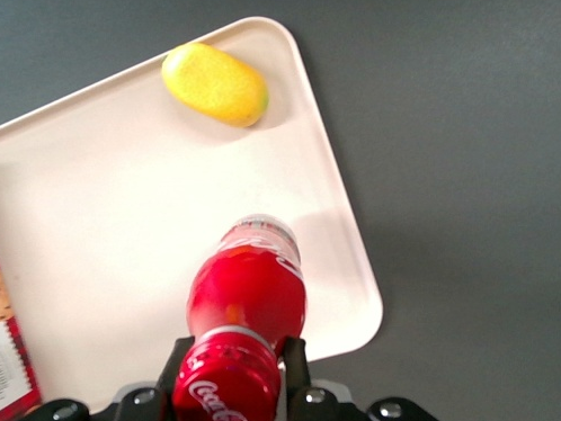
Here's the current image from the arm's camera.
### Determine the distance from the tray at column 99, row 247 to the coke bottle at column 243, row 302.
27.4 centimetres

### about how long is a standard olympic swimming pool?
50 meters

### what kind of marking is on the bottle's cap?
it has white cursive-style lettering on it.

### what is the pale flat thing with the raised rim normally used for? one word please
carrying

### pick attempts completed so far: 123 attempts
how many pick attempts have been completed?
123 pick attempts have been completed so far.

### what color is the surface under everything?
it's a plain dark grey surface.

